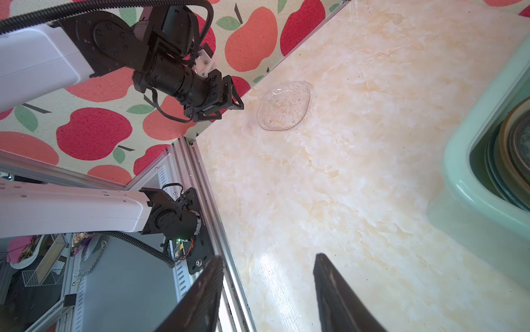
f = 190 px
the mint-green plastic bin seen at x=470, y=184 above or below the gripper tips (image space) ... above
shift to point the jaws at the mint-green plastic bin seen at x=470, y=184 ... 15.1 cm right / 1.0 cm up
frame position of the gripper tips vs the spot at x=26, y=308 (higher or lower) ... higher
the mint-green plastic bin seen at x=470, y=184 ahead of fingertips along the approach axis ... 5.1 cm
